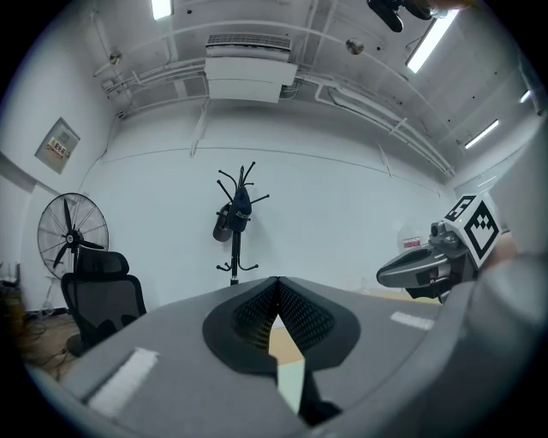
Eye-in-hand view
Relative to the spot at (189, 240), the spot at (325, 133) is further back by 25 inches.
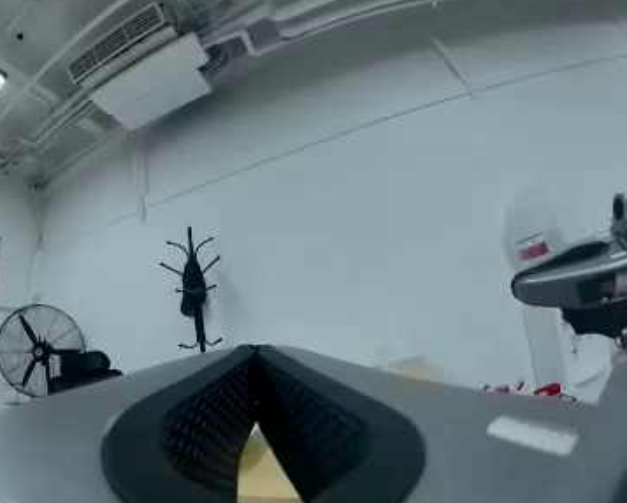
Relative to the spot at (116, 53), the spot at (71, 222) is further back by 32 inches.
